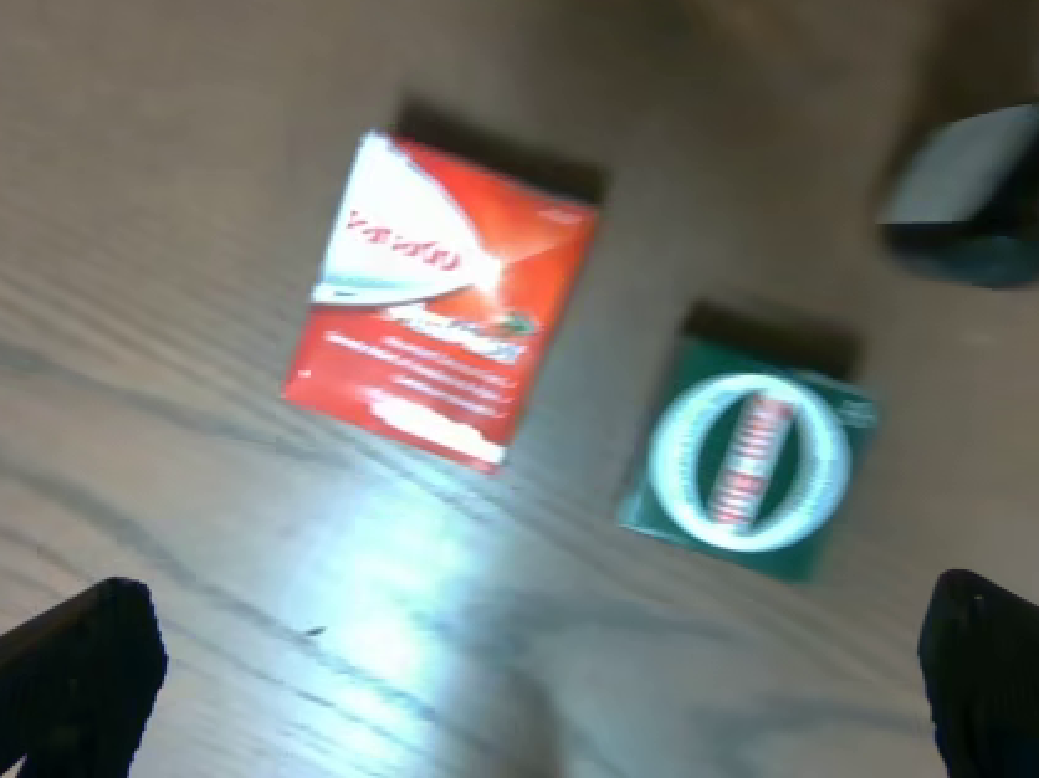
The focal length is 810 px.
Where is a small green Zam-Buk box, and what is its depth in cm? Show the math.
Position in the image: (766, 426)
Edge pixels: (653, 425), (842, 494)
Size in the image = √((842 - 653)² + (494 - 425)²) = 201 px
Real size ≈ 6.1 cm
Distance from the camera = focal length × real size / size in the image = 810 × 6.1 / 201 = 24.6 cm
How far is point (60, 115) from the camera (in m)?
0.27
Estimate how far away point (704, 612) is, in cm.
27.9
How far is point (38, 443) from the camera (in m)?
0.29
